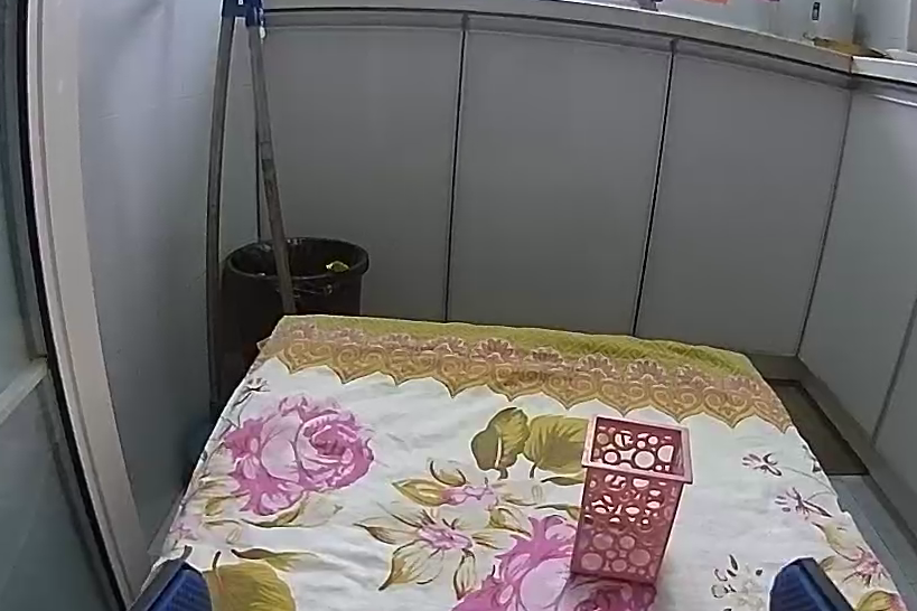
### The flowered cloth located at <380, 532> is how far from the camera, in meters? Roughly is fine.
0.53

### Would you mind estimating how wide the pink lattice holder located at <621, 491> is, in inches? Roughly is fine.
3

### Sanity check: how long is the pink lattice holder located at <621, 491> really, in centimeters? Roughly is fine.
12

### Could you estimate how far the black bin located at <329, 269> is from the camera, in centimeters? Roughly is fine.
111

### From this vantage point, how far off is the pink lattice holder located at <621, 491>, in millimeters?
470

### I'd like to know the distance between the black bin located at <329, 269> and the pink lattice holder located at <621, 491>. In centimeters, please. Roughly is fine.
78

